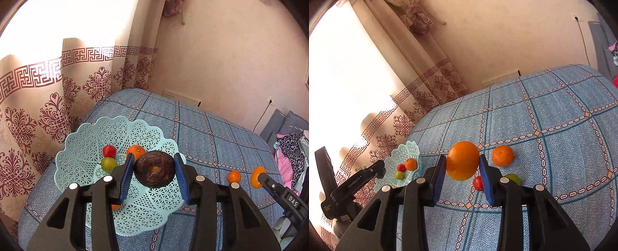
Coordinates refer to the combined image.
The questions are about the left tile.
Guess how far the orange at pixel (x=136, y=150) is from the lens. (Unit: centimetres) Number only. 21.7
In three-dimensional space, how far apart are the pale blue lattice basket at pixel (x=81, y=138) and the bed at pixel (x=222, y=138) (centimetres)? Number only. 42.4
The red tomato at pixel (x=109, y=151) is how far from the camera (centimetres)? Number only. 21.4
Depth of the point at (x=190, y=85) from the viewer (centimetres)? Number only. 115.7
Which one is closer to the lens, the pale blue lattice basket at pixel (x=81, y=138) or the point at (x=240, y=57), in this image? pale blue lattice basket at pixel (x=81, y=138)
Depth-wise, which is further back, the point at (x=84, y=156) or the bed at pixel (x=222, y=138)? bed at pixel (x=222, y=138)
